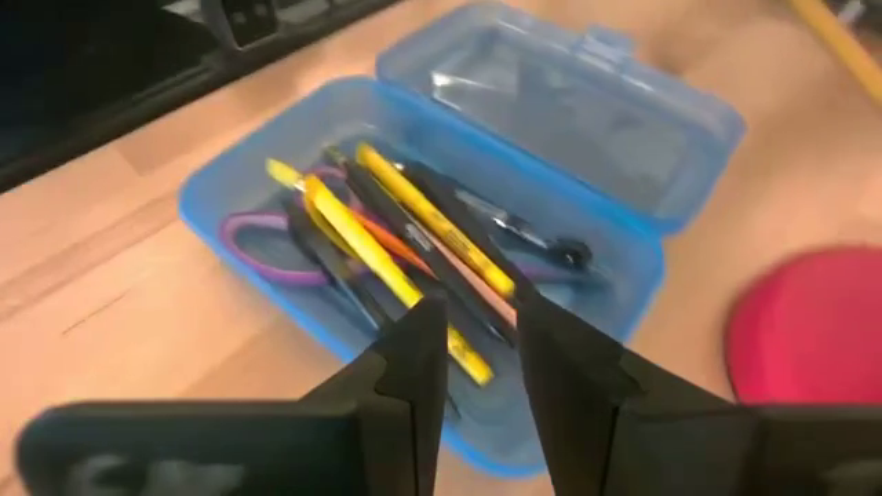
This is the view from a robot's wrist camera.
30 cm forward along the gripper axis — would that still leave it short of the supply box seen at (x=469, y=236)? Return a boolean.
False

